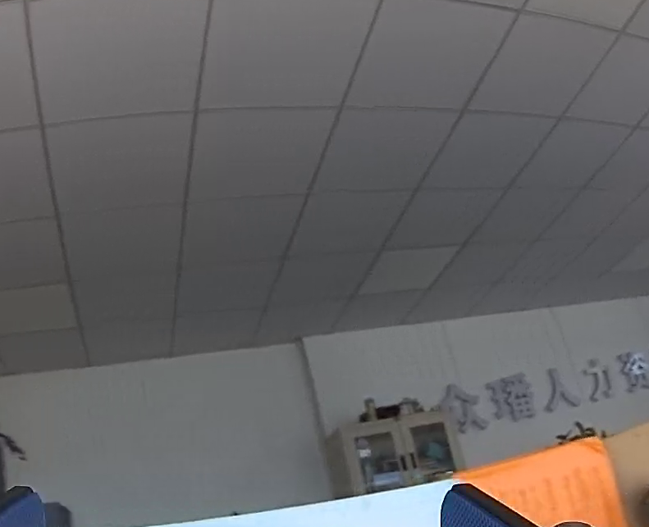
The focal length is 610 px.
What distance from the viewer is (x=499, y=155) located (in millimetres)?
3116

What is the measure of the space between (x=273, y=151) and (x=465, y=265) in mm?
1935

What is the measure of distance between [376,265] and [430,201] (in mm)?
657

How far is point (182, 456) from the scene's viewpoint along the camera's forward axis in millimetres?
3925

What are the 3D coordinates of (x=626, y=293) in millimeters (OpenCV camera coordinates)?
(2935, 203, 5436)

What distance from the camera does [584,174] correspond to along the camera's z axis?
344.7 cm

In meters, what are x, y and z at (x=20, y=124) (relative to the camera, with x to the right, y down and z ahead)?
(-1.140, -0.563, 2.105)

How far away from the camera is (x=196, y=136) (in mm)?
2463

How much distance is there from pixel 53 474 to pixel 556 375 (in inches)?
159.38

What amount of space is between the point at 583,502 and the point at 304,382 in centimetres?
393.3

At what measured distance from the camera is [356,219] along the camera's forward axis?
333.1cm

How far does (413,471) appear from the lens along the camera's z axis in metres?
3.897

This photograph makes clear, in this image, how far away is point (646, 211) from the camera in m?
4.047

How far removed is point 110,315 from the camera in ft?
11.710

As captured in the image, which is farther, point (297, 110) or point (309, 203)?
point (309, 203)

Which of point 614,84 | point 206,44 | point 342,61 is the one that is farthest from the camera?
point 614,84

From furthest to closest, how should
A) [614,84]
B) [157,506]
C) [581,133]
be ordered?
[157,506], [581,133], [614,84]

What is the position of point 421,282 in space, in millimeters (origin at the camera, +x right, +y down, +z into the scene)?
(672, 123, 4229)

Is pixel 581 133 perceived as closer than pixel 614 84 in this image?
No

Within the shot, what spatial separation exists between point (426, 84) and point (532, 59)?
0.510 metres

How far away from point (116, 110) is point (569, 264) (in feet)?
11.858

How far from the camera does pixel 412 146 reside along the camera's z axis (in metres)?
2.892
